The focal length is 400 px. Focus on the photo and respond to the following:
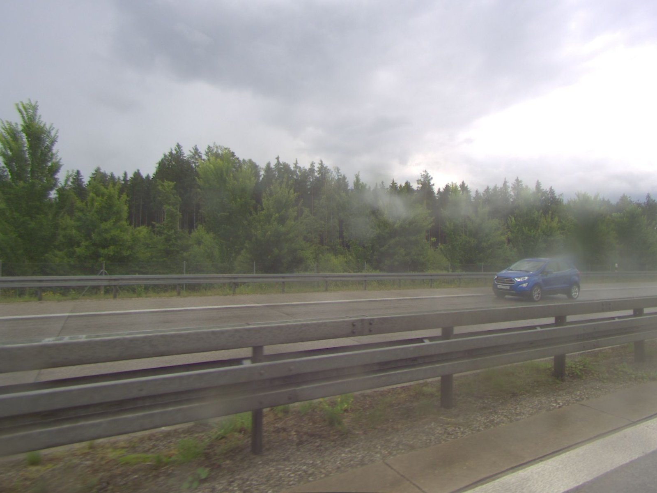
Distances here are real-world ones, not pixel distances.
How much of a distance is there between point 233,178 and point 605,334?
15684 millimetres

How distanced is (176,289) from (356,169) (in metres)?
11.4

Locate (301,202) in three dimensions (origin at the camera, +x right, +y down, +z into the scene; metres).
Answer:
(-1.41, -2.20, 21.29)

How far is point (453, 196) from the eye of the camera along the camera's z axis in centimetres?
2552

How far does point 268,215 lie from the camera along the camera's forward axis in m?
19.5

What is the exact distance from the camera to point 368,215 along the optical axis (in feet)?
78.1

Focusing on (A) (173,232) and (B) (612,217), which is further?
(B) (612,217)

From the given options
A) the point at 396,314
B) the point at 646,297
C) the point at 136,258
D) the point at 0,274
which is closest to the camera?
the point at 396,314

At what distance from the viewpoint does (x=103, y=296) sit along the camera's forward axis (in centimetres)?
1320

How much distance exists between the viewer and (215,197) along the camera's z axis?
18073 millimetres

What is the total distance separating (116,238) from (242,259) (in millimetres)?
5559

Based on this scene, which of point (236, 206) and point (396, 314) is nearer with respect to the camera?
point (396, 314)

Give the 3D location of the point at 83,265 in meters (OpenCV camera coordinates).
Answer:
(-9.50, 0.70, 15.99)

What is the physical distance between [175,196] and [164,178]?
899mm

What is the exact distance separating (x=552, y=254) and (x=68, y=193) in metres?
30.1

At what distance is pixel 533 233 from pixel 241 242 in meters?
21.5

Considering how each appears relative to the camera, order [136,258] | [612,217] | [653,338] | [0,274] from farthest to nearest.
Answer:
[612,217] → [136,258] → [0,274] → [653,338]

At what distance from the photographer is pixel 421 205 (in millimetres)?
24782

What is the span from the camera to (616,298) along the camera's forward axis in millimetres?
5621

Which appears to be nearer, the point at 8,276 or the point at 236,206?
the point at 8,276

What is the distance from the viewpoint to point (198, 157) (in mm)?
18684

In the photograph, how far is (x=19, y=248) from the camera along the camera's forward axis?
15235 millimetres

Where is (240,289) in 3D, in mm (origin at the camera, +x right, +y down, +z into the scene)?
(-3399, 1603, 15695)
